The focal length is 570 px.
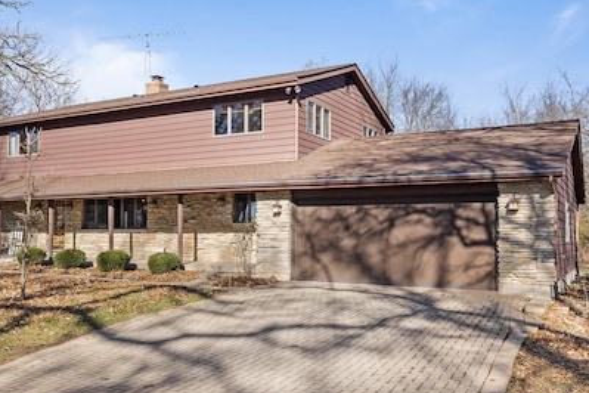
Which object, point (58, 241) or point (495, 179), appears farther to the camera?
point (58, 241)

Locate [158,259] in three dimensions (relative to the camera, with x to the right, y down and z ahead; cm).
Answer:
(-396, 183, 1633)

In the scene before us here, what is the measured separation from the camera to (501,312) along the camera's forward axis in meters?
10.8

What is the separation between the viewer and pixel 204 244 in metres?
17.8

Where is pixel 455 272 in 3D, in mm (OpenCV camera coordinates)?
(3670, 1760, 13658)

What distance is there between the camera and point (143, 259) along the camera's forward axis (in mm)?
18510

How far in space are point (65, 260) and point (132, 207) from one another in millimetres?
2805

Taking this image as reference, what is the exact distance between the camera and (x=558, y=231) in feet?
45.3

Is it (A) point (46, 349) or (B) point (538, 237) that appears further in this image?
(B) point (538, 237)

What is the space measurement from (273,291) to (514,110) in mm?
35120

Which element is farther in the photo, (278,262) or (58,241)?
(58,241)

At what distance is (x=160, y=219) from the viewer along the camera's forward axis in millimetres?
18500

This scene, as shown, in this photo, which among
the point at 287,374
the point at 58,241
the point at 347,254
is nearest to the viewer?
the point at 287,374

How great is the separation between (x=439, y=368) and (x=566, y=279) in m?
10.0

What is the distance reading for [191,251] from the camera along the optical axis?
1802 centimetres

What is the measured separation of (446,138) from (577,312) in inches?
273

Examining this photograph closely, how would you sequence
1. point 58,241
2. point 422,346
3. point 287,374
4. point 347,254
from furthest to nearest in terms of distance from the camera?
point 58,241, point 347,254, point 422,346, point 287,374

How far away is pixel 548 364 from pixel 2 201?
63.4 feet

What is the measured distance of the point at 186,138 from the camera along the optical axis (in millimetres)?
18474

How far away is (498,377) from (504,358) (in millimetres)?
924

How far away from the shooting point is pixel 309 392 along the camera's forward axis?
20.1 feet

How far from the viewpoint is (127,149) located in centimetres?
1953

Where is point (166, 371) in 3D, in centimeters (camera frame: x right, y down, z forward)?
(-156, 212, 679)
